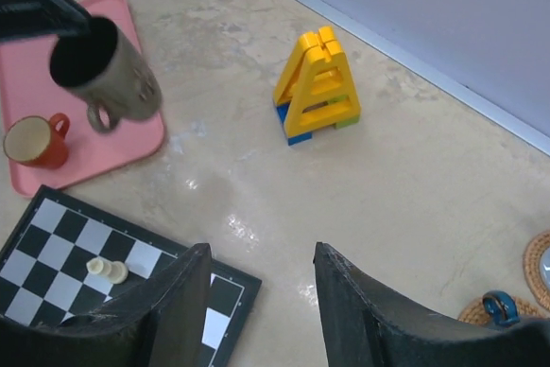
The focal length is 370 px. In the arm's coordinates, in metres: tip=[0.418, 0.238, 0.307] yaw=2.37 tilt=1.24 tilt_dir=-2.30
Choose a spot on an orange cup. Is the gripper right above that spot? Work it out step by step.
Orange cup: pixel (34, 141)
Where the gripper would land: (292, 312)
Gap right in the image ≈ -0.313 m
Gap up in the image ≈ 0.199 m
Image right, in the arm's axes = (cos(yaw), sin(yaw)) = (cos(2.37), sin(2.37)) = (-0.717, 0.697)
Image up, in the arm's axes = (-sin(yaw), cos(yaw)) = (-0.697, -0.717)
Move = gap right × image right + gap up × image up = -0.313 × (-0.717, 0.697) + 0.199 × (-0.697, -0.717) = (0.086, -0.361) m
Target = tip + move = (0.418, 0.238) + (0.086, -0.361) = (0.504, -0.123) m
Distance to move = √(0.086² + (-0.361)²) = 0.371 m
Lined up (within 0.02 m)? 0.371 ≥ 0.02, so no
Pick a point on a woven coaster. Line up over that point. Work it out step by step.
Woven coaster: pixel (544, 240)
Where the gripper would land: (292, 312)
Gap right in the image ≈ 0.282 m
Gap up in the image ≈ 0.073 m
Image right, in the arm's axes = (cos(yaw), sin(yaw)) = (cos(2.37), sin(2.37)) = (-0.717, 0.697)
Image up, in the arm's axes = (-sin(yaw), cos(yaw)) = (-0.697, -0.717)
Move = gap right × image right + gap up × image up = 0.282 × (-0.717, 0.697) + 0.073 × (-0.697, -0.717) = (-0.253, 0.144) m
Target = tip + move = (0.418, 0.238) + (-0.253, 0.144) = (0.165, 0.382) m
Distance to move = √((-0.253)² + 0.144²) = 0.291 m
Lined up to begin with (within 0.02 m)? 0.291 ≥ 0.02, so no
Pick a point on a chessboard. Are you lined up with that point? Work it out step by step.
Chessboard: pixel (38, 283)
Where the gripper would land: (292, 312)
Gap right in the image ≈ -0.300 m
Gap up in the image ≈ 0.032 m
Image right, in the arm's axes = (cos(yaw), sin(yaw)) = (cos(2.37), sin(2.37)) = (-0.717, 0.697)
Image up, in the arm's axes = (-sin(yaw), cos(yaw)) = (-0.697, -0.717)
Move = gap right × image right + gap up × image up = -0.300 × (-0.717, 0.697) + 0.032 × (-0.697, -0.717) = (0.193, -0.232) m
Target = tip + move = (0.418, 0.238) + (0.193, -0.232) = (0.611, 0.006) m
Distance to move = √(0.193² + (-0.232)²) = 0.302 m
Lined up (within 0.02 m)? 0.302 ≥ 0.02, so no
